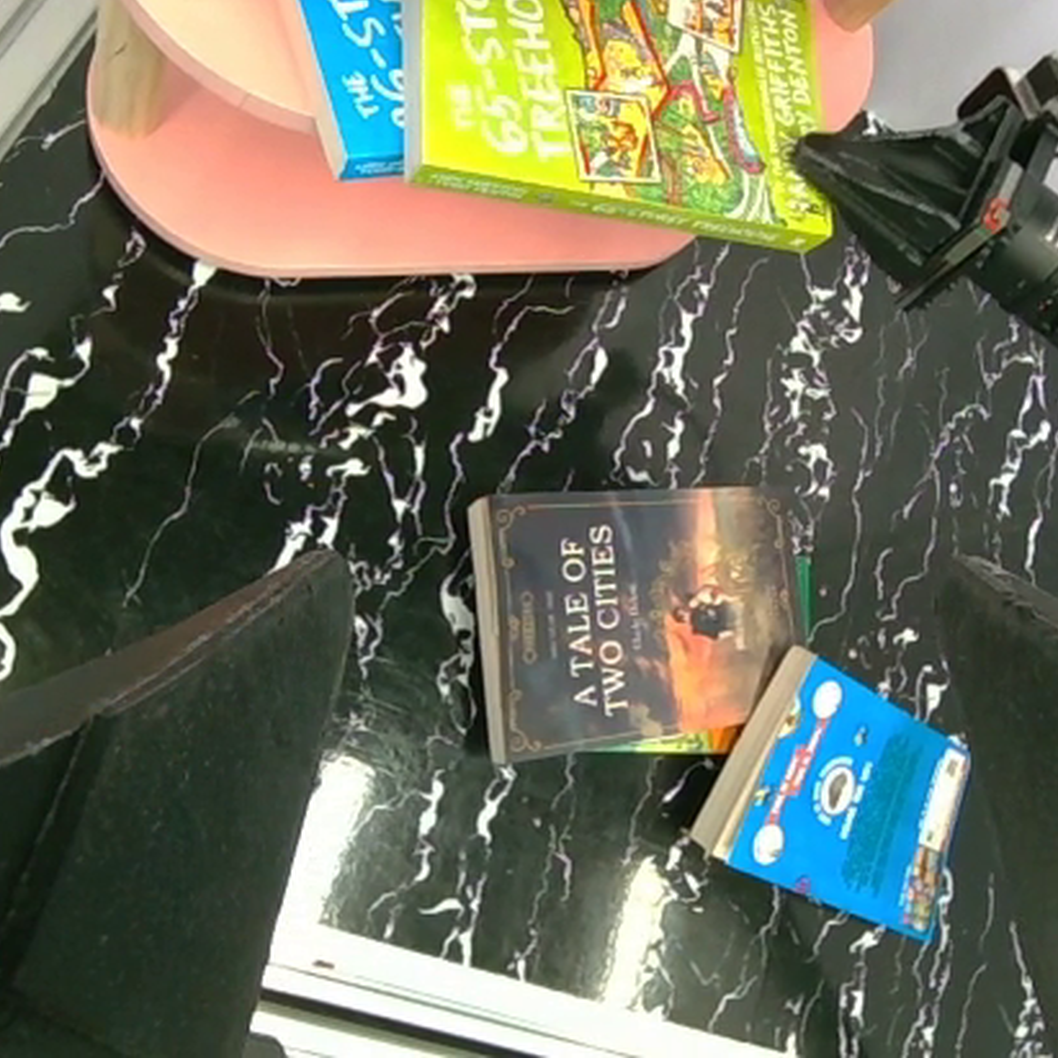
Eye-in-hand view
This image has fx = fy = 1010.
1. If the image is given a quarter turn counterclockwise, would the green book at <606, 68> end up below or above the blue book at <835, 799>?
below
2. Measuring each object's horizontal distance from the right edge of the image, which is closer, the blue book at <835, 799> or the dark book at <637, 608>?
the blue book
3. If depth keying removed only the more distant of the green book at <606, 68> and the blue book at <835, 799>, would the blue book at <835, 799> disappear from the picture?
yes
